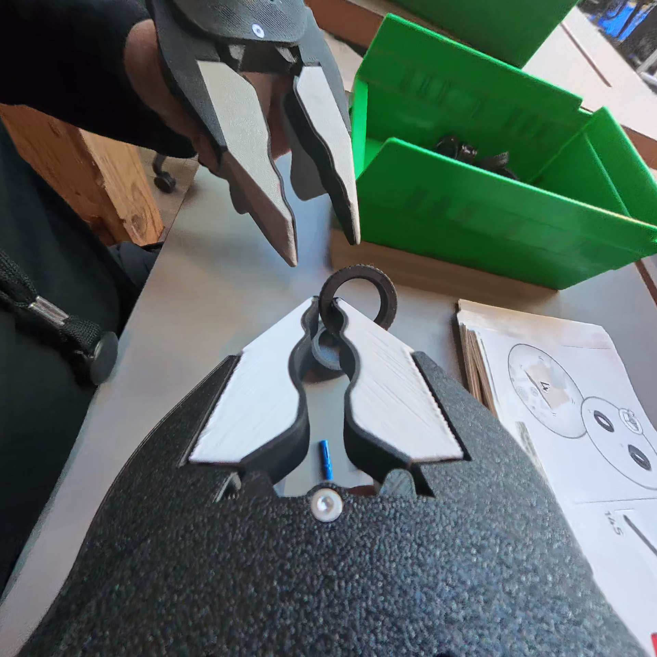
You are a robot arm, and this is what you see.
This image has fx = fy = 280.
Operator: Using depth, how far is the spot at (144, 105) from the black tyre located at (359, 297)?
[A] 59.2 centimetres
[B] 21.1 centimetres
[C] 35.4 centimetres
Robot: B
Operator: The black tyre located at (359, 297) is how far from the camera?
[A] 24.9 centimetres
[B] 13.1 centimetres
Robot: A
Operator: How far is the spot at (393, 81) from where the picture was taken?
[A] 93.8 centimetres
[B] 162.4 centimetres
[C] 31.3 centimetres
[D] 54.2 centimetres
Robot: C
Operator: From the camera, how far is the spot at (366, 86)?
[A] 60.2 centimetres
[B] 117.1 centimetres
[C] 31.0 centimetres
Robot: C
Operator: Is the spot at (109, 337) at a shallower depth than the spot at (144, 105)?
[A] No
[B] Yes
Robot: B
